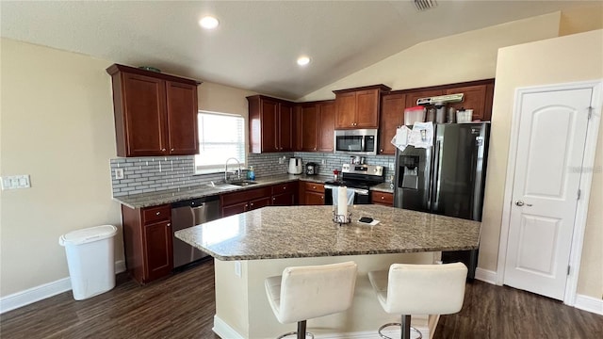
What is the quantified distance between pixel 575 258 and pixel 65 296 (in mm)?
4949

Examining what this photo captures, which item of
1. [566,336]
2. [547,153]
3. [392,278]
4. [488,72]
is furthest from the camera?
[488,72]

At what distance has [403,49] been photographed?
156 inches

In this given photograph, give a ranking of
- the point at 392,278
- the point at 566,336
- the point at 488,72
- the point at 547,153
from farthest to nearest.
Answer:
the point at 488,72 > the point at 547,153 > the point at 566,336 > the point at 392,278

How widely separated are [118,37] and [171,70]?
81cm

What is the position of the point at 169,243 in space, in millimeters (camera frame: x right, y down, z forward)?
(-1482, 828, 2936)

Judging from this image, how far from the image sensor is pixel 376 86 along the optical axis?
390cm

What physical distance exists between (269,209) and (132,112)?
183cm

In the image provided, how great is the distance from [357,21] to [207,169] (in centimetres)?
285

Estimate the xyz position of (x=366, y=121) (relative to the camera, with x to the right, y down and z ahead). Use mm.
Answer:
(1005, -745, 4023)

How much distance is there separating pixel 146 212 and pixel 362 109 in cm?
319

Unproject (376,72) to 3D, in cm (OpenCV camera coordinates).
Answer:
(122, -159, 427)

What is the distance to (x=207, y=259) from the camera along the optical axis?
341 cm

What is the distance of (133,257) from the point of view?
2906 millimetres

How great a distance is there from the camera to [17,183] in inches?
93.3

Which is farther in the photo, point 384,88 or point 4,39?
point 384,88

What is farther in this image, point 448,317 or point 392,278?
point 448,317

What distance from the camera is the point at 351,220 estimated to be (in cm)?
208

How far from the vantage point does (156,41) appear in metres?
2.63

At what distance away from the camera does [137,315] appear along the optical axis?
2305 millimetres

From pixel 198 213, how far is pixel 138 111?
4.32ft

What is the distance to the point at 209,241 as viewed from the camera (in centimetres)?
161

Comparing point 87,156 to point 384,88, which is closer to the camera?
point 87,156
